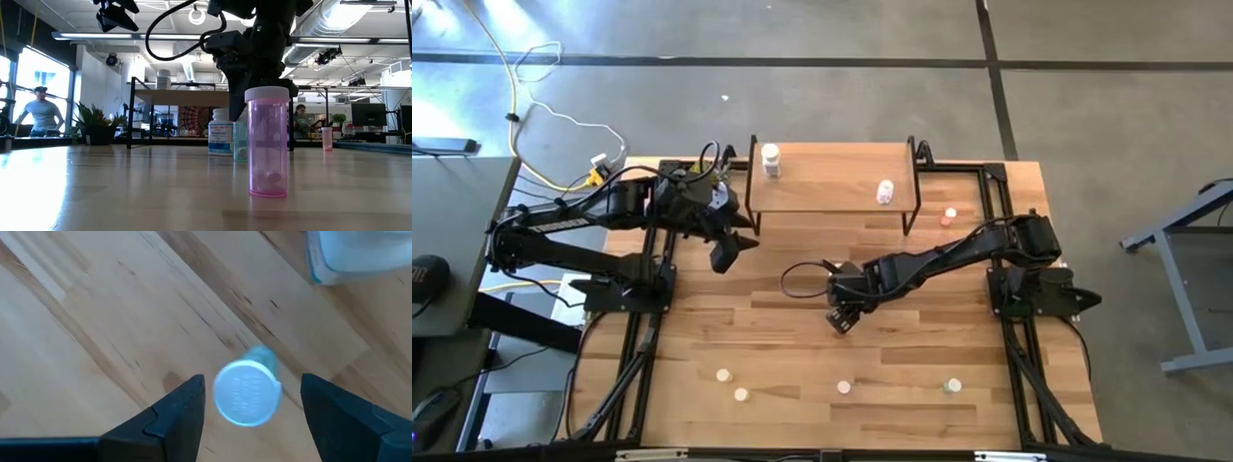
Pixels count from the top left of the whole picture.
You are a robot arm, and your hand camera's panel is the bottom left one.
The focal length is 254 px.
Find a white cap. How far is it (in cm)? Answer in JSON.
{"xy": [247, 393], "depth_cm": 10.1}
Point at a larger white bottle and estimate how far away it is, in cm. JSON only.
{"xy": [369, 239], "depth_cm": 7.4}
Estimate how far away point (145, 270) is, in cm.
16.6
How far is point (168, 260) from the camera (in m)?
0.16
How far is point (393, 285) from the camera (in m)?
0.14
